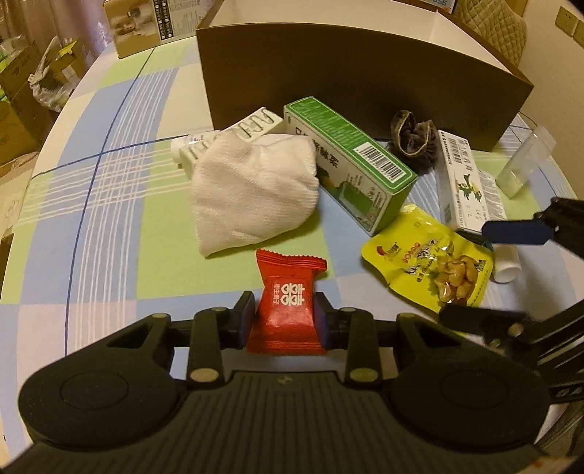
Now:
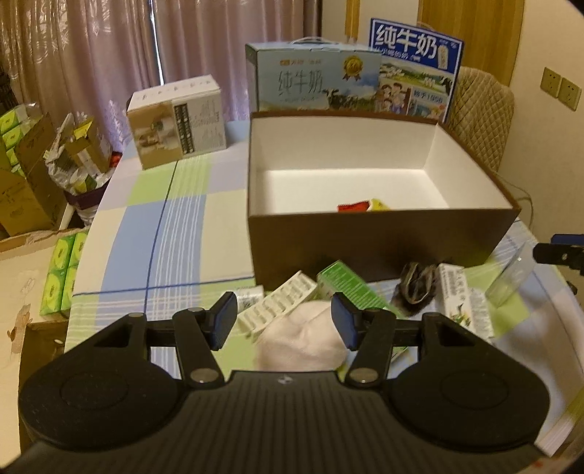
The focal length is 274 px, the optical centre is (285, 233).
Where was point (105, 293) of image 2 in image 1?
[60, 168]
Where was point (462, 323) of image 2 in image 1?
[470, 195]
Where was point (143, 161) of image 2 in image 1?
[119, 51]
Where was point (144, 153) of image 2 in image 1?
[120, 42]
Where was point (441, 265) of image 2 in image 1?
[440, 131]
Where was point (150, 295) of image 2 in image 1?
[102, 159]
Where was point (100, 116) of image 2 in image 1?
[90, 39]
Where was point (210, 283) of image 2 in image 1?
[166, 140]
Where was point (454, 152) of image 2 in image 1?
[456, 36]
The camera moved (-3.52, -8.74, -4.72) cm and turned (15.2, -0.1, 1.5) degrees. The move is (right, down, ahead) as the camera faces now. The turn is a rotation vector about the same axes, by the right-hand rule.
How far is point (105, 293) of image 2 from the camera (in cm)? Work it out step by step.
Match in image 1: (60, 168)
Lens distortion: too large to triangulate
Estimated depth ≈ 30.4 cm
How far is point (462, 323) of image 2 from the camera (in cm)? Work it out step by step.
Match in image 1: (470, 195)
Lens distortion: too large to triangulate
Estimated depth ≈ 25.1 cm
